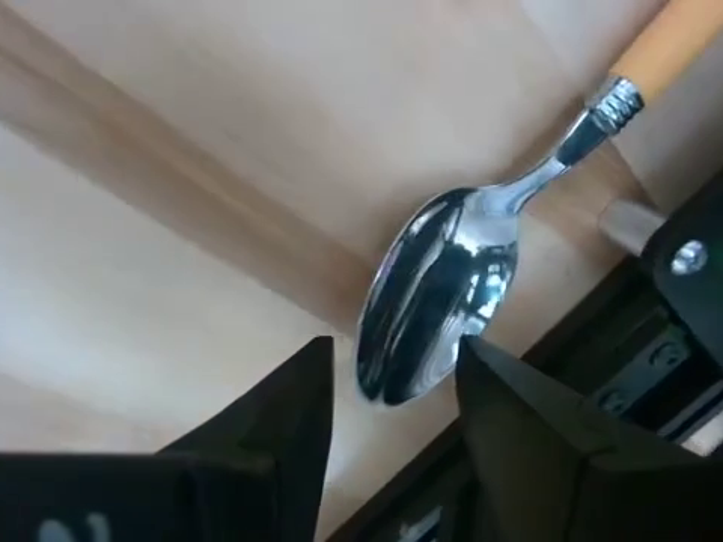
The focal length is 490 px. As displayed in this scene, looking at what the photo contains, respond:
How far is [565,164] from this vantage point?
12.3cm

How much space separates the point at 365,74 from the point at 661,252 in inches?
3.44

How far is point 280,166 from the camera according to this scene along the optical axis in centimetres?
11.1

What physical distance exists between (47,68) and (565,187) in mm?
126

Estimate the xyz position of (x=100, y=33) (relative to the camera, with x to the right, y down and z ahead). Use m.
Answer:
(-0.048, -0.044, 0.089)

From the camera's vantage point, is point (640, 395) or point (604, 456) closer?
point (604, 456)

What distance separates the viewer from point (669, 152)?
0.14 meters

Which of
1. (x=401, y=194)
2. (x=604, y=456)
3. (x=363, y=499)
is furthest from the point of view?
(x=363, y=499)

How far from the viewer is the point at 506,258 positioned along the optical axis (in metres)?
0.12

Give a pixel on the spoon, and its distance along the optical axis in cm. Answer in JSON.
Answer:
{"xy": [442, 301], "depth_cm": 12.4}

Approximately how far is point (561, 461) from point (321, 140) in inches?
3.19

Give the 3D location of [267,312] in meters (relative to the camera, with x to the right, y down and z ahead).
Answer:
(-0.025, 0.011, 0.130)

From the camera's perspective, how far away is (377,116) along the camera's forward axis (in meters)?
0.11

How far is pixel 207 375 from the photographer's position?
13.4cm

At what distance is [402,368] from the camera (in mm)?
128

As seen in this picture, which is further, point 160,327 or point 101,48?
point 160,327

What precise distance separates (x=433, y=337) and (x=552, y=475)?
0.06 meters

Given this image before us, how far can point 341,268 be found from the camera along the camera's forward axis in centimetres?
13.0
